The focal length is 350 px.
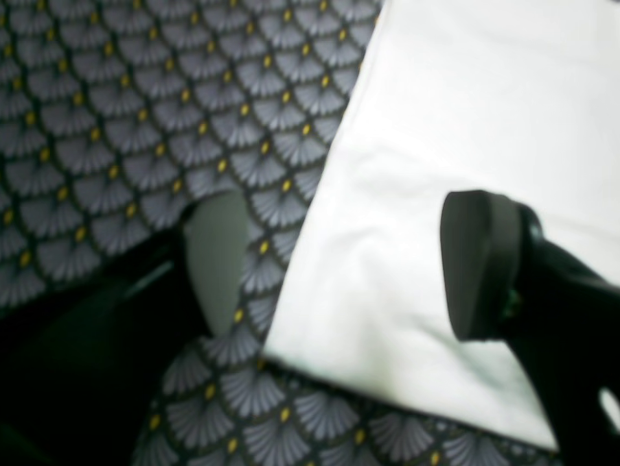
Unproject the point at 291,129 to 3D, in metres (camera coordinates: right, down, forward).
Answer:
(-0.010, -0.062, 0.216)

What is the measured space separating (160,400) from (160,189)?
0.112 metres

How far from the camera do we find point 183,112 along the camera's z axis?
0.221 meters

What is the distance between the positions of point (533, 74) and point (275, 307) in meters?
0.225

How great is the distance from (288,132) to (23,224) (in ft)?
0.504

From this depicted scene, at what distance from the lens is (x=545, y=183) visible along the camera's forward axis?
0.202 m

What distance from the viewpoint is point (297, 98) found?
0.222m

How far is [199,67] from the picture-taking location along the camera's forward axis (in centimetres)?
22.9

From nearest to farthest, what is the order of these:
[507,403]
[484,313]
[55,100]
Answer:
[484,313]
[507,403]
[55,100]

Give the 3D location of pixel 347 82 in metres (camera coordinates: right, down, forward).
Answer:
(0.024, -0.096, 0.224)

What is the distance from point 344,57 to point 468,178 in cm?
11.1

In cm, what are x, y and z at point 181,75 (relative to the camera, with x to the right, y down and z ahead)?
(-7.9, -9.7, 22.8)

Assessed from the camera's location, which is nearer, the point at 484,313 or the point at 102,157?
the point at 484,313

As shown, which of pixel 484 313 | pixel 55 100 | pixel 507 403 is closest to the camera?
pixel 484 313

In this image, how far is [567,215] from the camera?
0.196m

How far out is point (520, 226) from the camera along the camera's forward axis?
0.073 metres

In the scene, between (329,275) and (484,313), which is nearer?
(484,313)

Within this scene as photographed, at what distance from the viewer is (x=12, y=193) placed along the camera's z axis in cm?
21.1

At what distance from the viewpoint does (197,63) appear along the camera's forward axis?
23.0cm

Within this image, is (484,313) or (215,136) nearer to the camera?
(484,313)

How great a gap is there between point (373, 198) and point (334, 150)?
0.038 metres

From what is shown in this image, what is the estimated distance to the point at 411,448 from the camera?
173 mm

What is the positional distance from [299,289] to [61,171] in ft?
0.492
